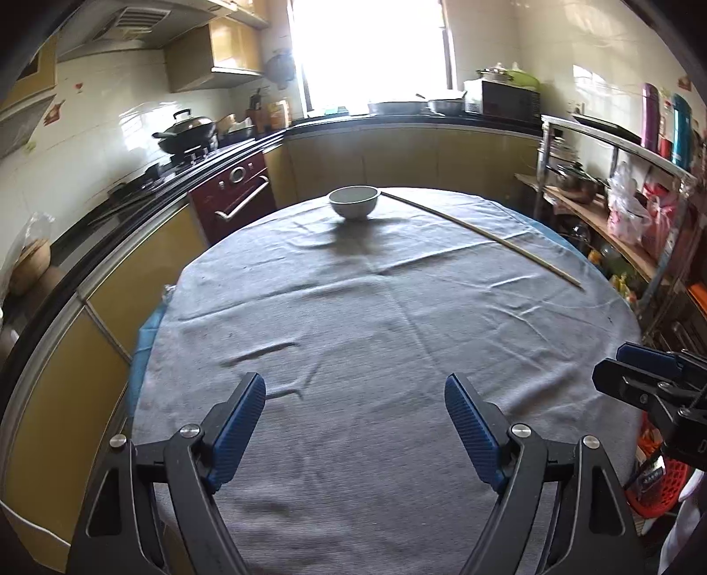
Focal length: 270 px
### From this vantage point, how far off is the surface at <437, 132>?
124.6 cm

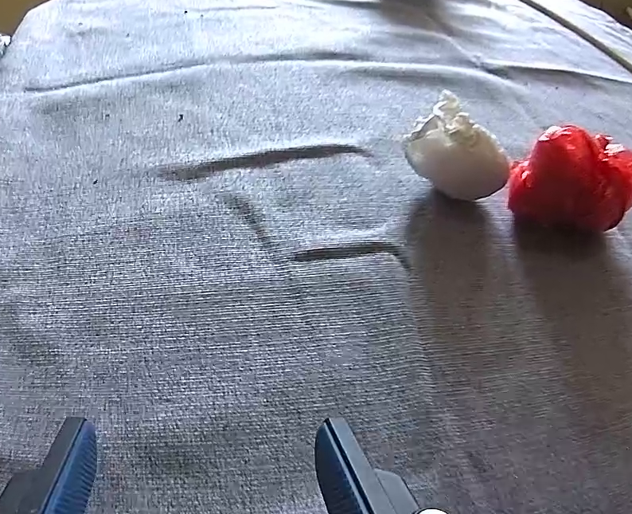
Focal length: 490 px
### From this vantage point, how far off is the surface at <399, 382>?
17.8 cm

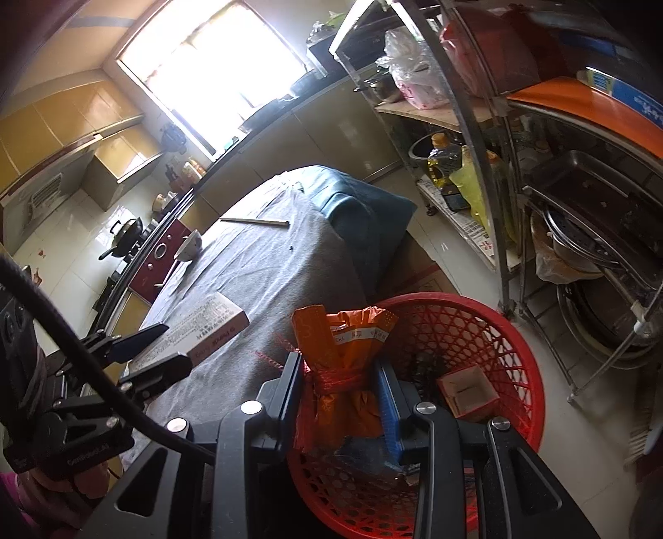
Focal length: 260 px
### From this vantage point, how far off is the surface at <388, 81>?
60.4 cm

